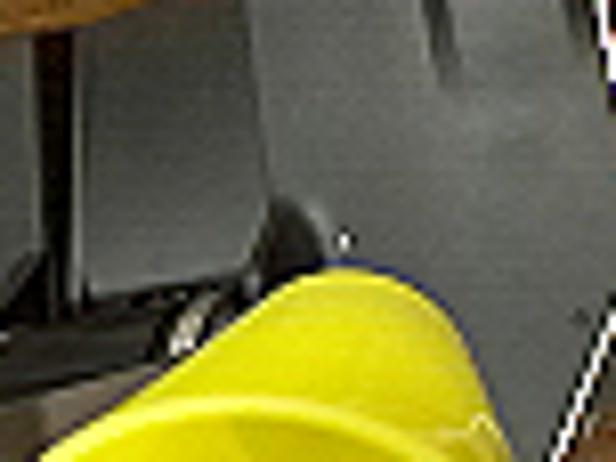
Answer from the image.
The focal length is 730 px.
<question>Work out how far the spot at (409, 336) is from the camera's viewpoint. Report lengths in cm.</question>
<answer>~16 cm</answer>
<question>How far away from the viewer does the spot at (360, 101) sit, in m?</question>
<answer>~0.47 m</answer>
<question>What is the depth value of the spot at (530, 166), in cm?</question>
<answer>~42 cm</answer>
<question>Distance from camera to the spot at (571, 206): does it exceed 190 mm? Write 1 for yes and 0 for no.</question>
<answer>1</answer>
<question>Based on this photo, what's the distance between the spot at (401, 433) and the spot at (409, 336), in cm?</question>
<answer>~6 cm</answer>
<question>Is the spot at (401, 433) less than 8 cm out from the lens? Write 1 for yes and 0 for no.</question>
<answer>0</answer>
